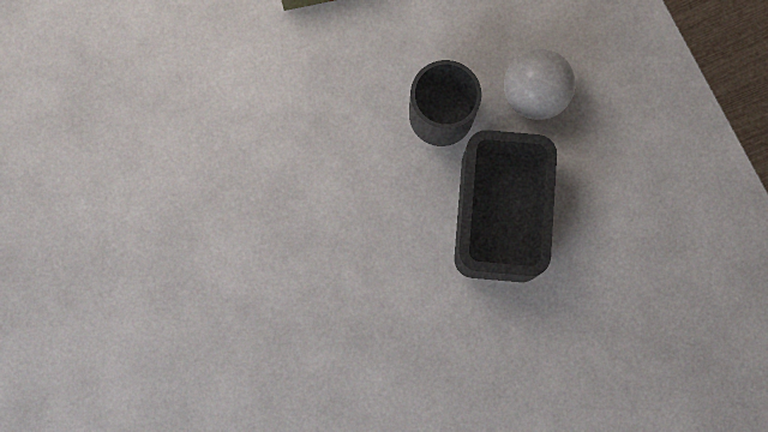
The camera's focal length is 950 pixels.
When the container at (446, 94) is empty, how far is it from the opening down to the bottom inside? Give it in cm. 6.0
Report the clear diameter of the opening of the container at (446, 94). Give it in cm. 5.6
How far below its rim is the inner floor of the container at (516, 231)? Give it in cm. 4.8
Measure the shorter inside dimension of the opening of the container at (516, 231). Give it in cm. 6.4
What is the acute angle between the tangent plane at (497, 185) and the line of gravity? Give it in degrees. 90
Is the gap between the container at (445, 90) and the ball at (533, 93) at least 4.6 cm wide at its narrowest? no
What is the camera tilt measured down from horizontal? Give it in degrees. 80
